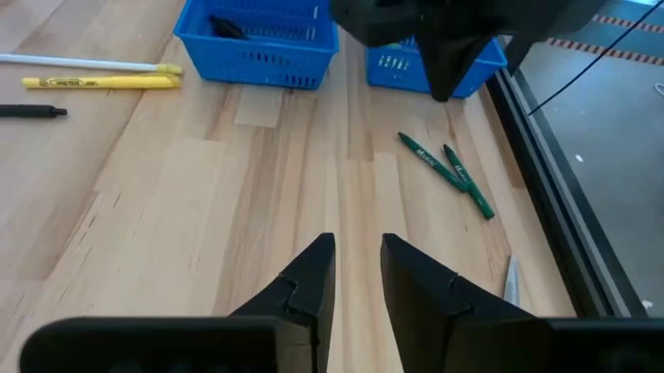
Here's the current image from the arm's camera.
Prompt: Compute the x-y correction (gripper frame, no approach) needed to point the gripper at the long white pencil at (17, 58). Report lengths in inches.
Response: left 12.5, then up 2.3

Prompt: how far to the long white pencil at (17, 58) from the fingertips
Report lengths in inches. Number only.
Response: 16.2

